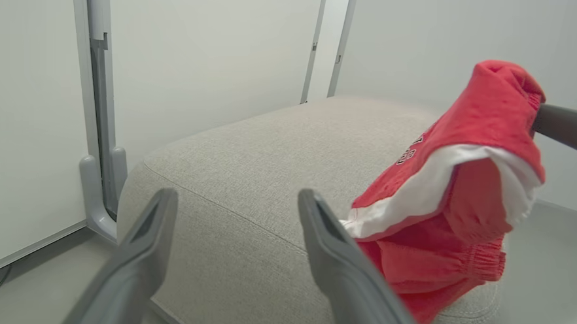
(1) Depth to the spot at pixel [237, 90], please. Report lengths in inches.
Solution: 43.4
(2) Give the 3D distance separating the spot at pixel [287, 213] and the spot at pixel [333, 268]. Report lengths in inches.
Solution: 12.6
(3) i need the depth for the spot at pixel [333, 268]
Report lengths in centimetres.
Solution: 7.2
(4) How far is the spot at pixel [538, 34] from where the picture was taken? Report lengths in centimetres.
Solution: 109.5
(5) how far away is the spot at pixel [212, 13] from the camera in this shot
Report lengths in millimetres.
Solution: 869
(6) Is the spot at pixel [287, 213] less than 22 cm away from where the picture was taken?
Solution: No.
